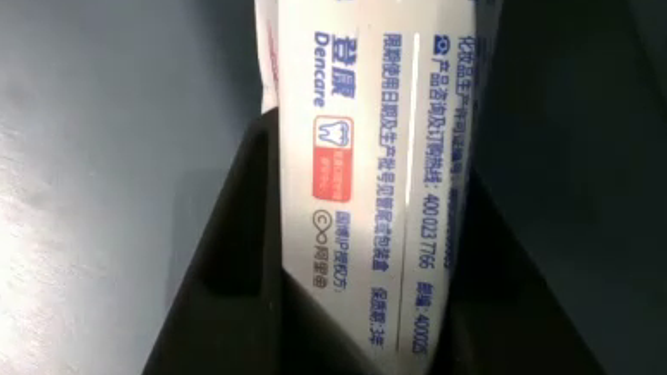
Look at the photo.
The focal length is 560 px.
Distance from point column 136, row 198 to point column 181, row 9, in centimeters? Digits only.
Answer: 6.3
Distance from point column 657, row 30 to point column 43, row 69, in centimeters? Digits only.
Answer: 21.1
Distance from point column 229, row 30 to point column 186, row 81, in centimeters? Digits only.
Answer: 2.2
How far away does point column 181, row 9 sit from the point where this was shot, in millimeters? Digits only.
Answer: 179
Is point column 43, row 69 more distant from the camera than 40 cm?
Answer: No
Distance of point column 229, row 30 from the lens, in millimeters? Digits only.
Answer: 182
